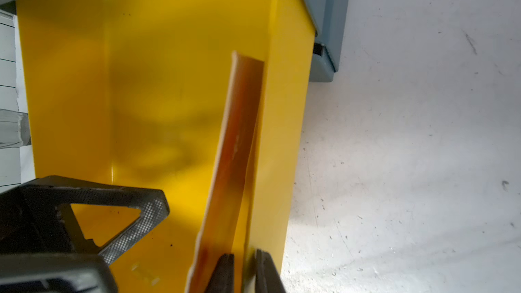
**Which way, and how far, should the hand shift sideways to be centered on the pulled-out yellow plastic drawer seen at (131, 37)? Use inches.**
The side offset from the fingertips to the pulled-out yellow plastic drawer seen at (131, 37) works out to 3.5 inches left.

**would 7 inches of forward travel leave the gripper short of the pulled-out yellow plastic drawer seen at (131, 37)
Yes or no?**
no

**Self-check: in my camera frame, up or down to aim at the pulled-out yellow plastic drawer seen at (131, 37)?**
In the wrist camera image, pointing straight at the pulled-out yellow plastic drawer seen at (131, 37) requires the gripper to move up.

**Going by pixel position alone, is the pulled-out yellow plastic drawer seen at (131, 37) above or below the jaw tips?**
In the picture, the pulled-out yellow plastic drawer seen at (131, 37) is above the jaw tips.

